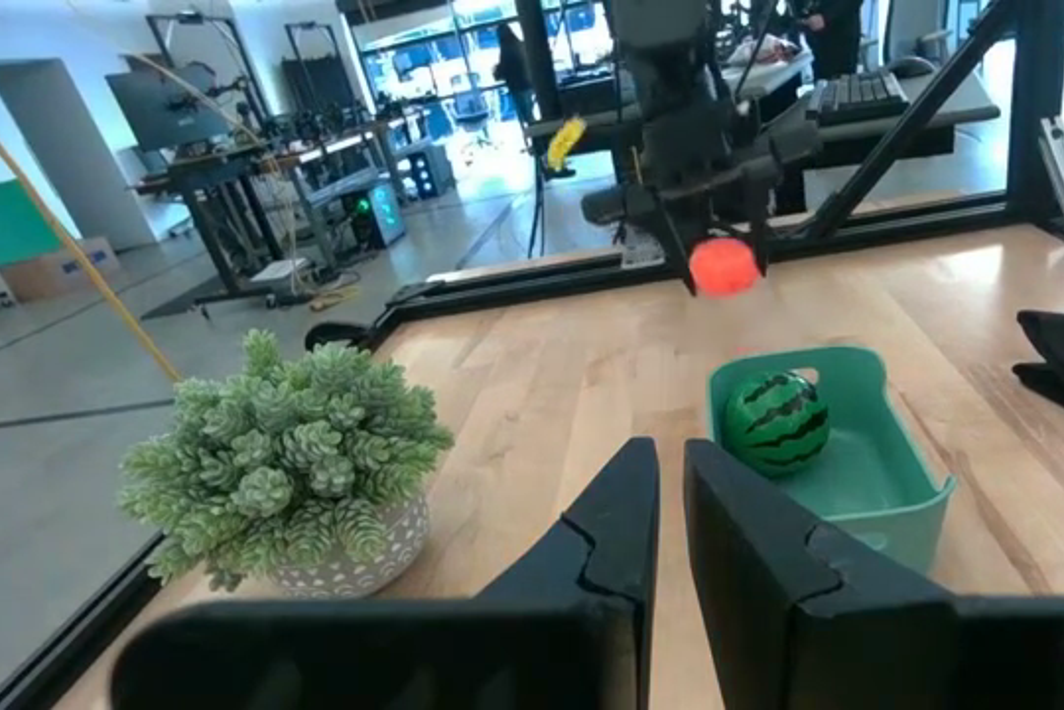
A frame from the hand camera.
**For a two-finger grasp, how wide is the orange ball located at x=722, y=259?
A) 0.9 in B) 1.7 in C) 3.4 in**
B) 1.7 in

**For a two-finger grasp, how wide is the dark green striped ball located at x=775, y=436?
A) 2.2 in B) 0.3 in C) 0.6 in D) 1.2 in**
A) 2.2 in

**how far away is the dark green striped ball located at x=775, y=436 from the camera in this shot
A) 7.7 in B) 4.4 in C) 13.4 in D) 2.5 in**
C) 13.4 in

